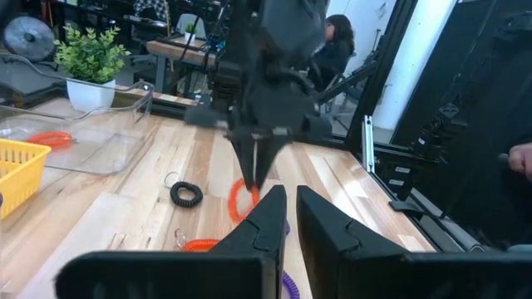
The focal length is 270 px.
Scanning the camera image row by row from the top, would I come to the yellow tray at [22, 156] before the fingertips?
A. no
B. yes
B. yes
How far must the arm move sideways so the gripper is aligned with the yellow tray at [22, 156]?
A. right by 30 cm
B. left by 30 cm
B. left by 30 cm
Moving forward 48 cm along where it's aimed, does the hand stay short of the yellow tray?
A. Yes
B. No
B. No
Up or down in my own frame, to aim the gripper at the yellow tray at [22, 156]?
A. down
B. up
A. down
